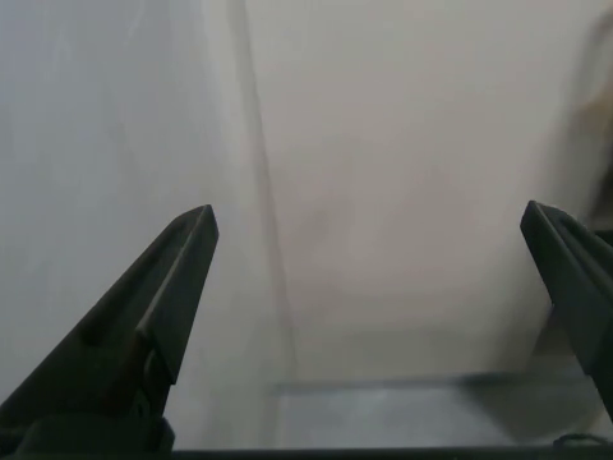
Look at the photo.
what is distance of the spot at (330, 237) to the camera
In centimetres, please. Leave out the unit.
52
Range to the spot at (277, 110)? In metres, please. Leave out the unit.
0.42
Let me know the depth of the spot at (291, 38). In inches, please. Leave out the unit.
15
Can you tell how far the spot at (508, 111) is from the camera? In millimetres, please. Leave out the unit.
417
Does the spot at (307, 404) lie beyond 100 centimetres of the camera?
no
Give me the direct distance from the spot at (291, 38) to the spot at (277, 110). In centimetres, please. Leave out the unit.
7
